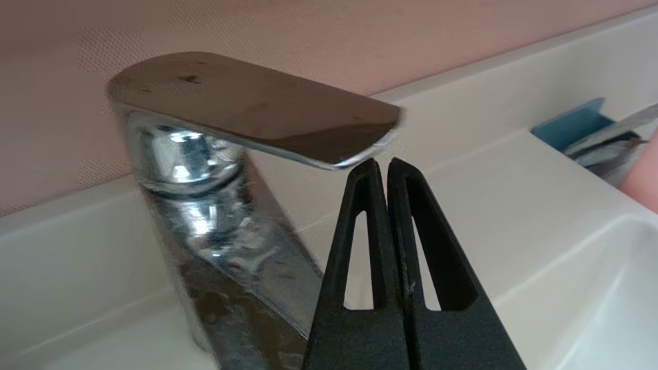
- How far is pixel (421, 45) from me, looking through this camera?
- 305 millimeters.
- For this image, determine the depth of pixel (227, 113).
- 130 millimeters.
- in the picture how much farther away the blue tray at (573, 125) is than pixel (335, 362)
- 349 millimeters.
